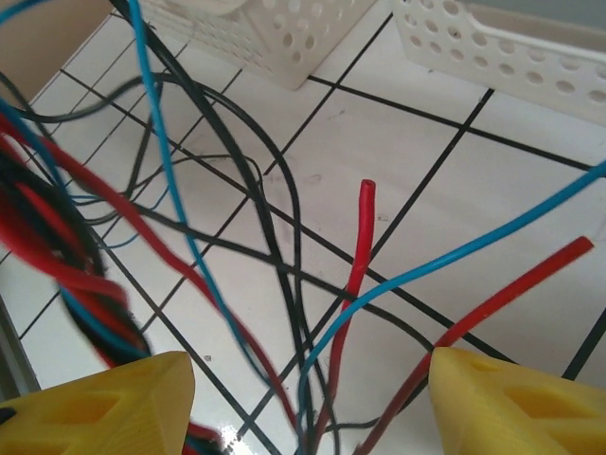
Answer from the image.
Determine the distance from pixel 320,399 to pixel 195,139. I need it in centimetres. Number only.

22.4

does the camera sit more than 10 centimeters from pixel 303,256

Yes

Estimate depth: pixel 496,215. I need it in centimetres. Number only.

18.6

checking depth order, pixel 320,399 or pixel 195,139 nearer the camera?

pixel 320,399

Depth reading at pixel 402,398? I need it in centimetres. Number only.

16.5

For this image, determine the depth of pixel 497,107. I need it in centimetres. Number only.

21.0

